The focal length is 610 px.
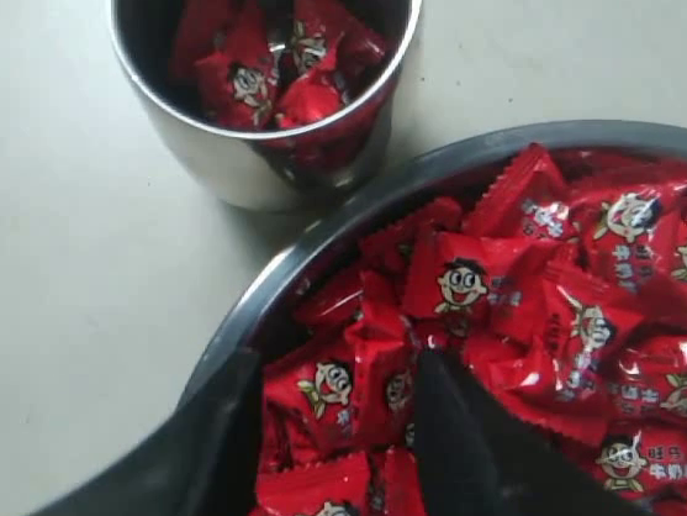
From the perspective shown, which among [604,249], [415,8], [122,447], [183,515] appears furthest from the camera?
[122,447]

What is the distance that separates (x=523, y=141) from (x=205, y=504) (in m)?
0.128

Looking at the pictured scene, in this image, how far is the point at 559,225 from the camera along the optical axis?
166mm

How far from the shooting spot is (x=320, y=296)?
16.9 cm

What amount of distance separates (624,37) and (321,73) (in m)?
0.122

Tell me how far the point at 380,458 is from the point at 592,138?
0.105m

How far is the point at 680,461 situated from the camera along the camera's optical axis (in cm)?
16.6

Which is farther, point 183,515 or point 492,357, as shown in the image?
point 492,357

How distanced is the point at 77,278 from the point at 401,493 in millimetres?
121

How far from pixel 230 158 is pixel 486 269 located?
0.235 ft

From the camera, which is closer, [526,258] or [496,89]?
[526,258]

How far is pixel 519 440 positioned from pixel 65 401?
0.511 ft

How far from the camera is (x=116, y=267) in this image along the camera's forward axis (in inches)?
7.84

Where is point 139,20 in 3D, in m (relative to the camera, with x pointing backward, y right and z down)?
(-0.139, -0.047, -0.055)

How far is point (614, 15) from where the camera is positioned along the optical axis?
0.695 ft

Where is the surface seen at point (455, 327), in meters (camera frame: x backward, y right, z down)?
(-0.172, 0.031, 0.019)

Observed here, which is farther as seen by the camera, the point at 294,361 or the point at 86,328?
the point at 86,328

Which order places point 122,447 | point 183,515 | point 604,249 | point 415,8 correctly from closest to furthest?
1. point 183,515
2. point 415,8
3. point 604,249
4. point 122,447

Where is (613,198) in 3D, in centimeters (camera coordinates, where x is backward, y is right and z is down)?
(-16.1, 7.2, -1.6)

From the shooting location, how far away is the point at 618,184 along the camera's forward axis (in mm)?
166

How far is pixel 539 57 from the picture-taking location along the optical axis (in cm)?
21.0

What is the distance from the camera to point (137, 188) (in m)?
0.204

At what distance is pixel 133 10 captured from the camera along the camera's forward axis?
0.448ft
